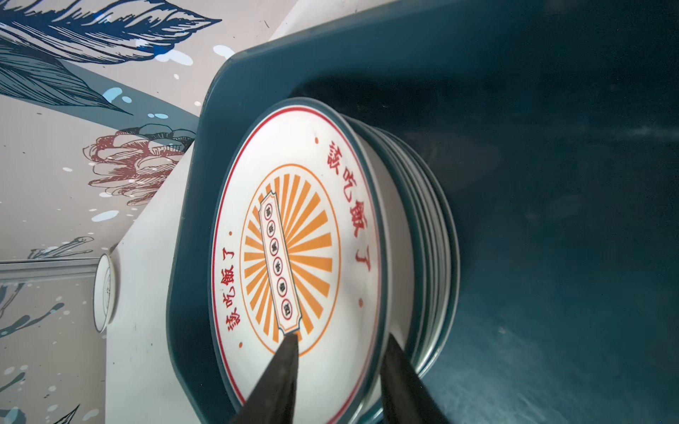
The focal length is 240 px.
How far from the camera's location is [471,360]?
0.133 metres

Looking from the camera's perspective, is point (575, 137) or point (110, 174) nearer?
point (575, 137)

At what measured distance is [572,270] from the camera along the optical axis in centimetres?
11.2

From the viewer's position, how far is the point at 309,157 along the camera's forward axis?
13.5 centimetres

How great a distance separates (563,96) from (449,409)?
0.164 m

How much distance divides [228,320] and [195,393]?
5.4 centimetres

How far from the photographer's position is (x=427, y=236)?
10.4 cm

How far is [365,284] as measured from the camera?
0.316 ft

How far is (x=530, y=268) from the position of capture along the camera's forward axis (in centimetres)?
12.1

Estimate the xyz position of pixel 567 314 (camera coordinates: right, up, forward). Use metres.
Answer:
(0.107, -0.047, 0.111)

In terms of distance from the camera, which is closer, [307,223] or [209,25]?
[307,223]

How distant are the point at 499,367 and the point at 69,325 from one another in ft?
3.095

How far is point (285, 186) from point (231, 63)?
0.352 feet

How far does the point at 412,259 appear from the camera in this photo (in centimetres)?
10.0

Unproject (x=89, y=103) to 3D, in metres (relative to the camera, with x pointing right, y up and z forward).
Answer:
(-0.329, 0.130, 0.313)

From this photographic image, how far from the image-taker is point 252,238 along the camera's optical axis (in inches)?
7.13

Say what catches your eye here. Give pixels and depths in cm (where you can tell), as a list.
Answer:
- top plate (294, 239): 14.5 cm
- dark teal plastic bin (515, 110)

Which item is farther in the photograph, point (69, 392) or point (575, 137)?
point (69, 392)
